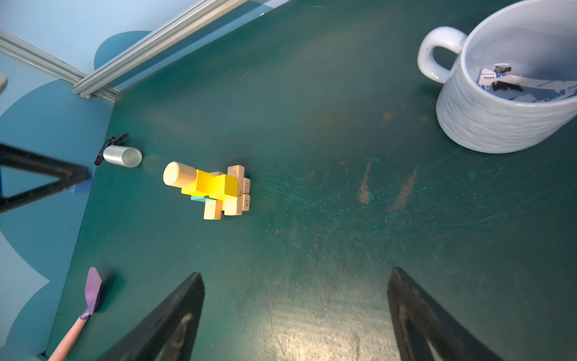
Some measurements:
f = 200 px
* **pixel column 254, row 172 depth (from camera):** 35.5 cm
* **pixel column 259, row 174 distance from viewpoint:** 34.8 cm
* **viewer distance to pixel column 278, row 102:** 37.0 cm
* **camera-to-pixel column 86, row 108 distance:** 65.7 cm
* **camera distance difference pixel column 105, row 319 vs pixel column 331, row 297:** 18.1 cm
